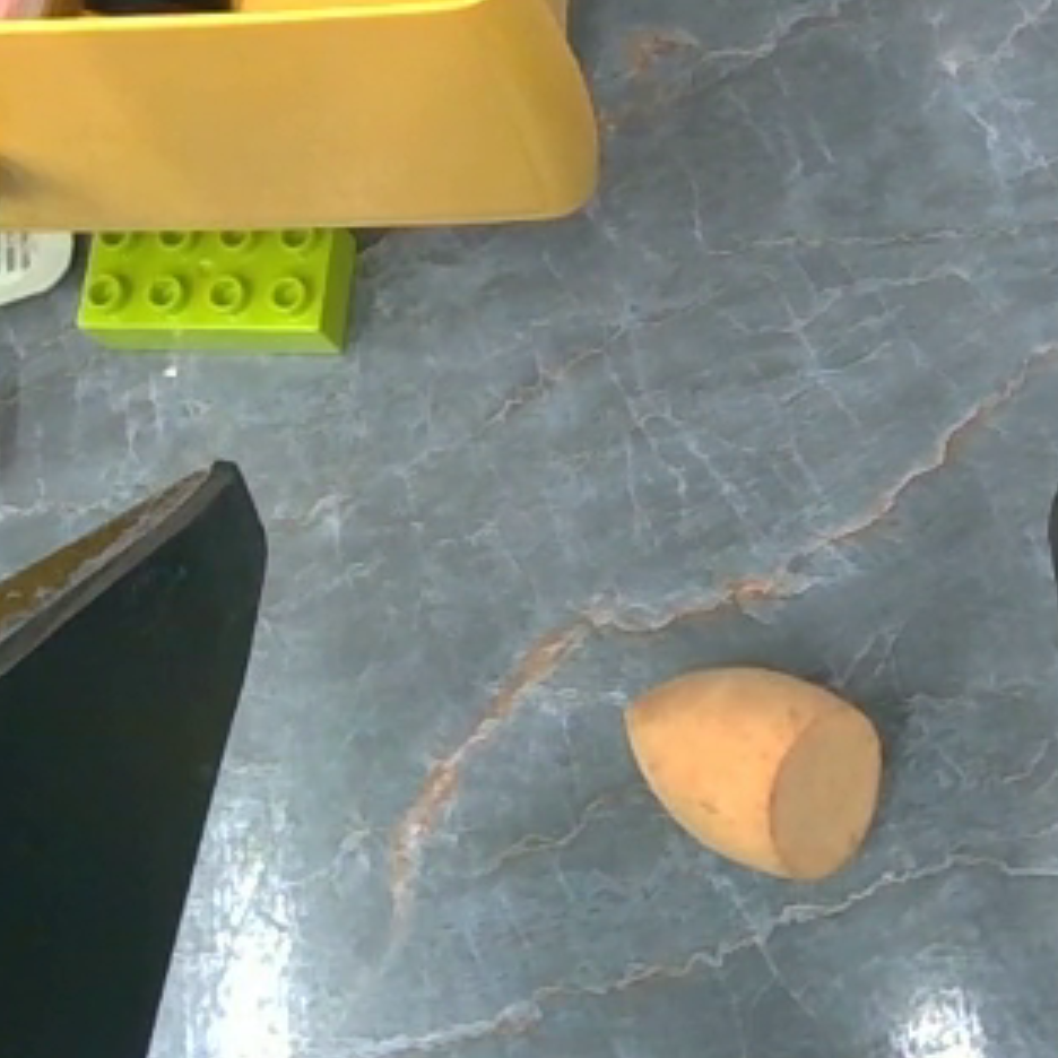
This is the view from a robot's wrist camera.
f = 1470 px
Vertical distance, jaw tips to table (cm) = 20.0
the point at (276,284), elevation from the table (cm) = 2.2
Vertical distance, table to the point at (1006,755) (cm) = 0.0
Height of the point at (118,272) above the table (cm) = 1.9
